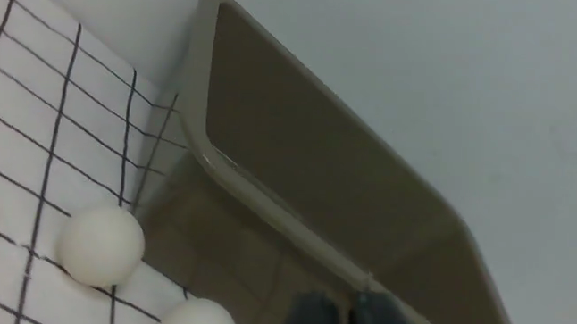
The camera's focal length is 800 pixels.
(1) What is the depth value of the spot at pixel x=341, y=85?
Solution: 24.5 in or so.
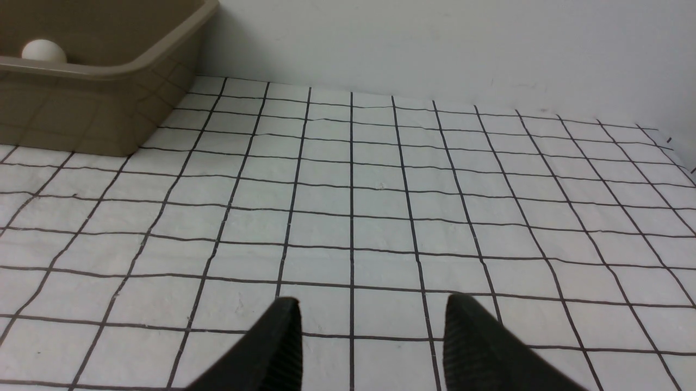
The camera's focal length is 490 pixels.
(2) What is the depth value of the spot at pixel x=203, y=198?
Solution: 15.5 in or so.
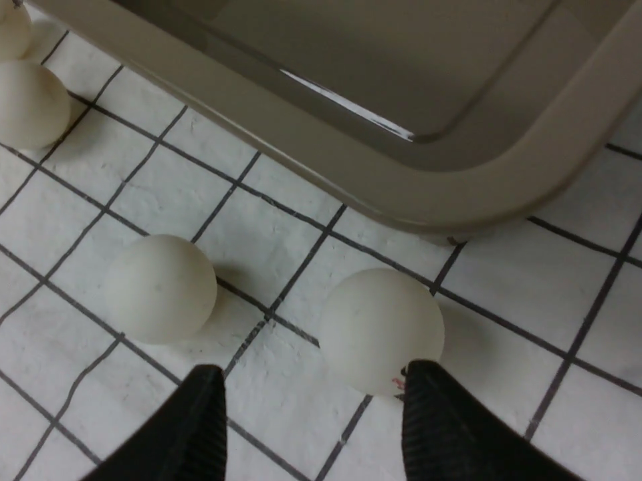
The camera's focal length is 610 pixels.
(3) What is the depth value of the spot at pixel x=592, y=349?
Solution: 8.0 in or so.
